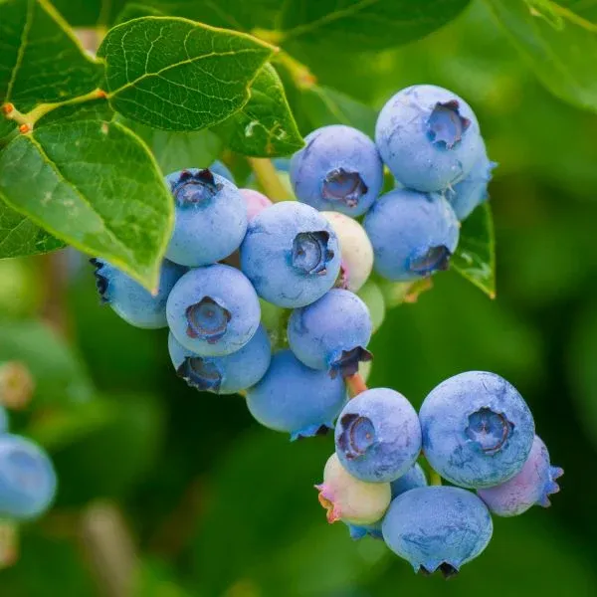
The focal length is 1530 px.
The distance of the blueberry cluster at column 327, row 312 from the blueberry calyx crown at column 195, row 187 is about three centimetres.
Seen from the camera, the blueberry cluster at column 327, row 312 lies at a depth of twenty-two centimetres.
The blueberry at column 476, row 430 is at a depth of twenty-one centimetres.
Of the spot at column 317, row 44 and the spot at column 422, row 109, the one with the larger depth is the spot at column 317, row 44.
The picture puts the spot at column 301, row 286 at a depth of twenty-two centimetres.
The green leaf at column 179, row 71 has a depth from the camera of twenty-two centimetres.
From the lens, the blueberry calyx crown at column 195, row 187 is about twenty-two centimetres away.
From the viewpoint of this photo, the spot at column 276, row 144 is twenty-three centimetres away.
